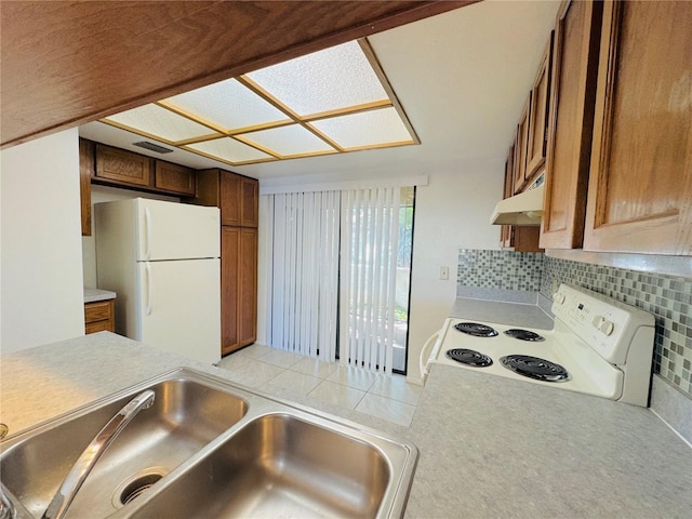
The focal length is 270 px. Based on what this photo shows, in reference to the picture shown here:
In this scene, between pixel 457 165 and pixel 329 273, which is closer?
pixel 457 165

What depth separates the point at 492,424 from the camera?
0.74 meters

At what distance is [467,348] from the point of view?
1.33m

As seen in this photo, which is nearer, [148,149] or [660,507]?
[660,507]

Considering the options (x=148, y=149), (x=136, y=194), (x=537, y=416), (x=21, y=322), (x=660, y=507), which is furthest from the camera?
(x=136, y=194)

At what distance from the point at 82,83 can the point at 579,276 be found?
204cm

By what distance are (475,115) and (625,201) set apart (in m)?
1.37

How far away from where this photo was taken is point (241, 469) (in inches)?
28.8

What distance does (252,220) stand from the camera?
3.50 metres

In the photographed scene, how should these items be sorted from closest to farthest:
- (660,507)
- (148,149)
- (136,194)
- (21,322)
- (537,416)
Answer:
1. (660,507)
2. (537,416)
3. (21,322)
4. (148,149)
5. (136,194)

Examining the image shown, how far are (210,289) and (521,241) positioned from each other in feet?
9.32

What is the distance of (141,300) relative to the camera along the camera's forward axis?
230cm

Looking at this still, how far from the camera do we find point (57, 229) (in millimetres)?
1758

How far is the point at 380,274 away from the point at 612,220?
243cm

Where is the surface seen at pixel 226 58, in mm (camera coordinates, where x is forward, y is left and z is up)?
(467, 203, 341)

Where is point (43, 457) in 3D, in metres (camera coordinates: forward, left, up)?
(0.67, 0.74, -0.49)

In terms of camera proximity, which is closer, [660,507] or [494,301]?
[660,507]

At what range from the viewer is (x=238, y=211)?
3.27 meters

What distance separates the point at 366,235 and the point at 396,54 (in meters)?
1.97

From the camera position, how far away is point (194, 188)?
3096mm

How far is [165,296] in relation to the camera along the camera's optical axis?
8.11 ft

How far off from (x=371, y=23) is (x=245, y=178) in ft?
10.6

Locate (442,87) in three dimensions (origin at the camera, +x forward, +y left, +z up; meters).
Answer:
(1.31, -0.46, 0.83)
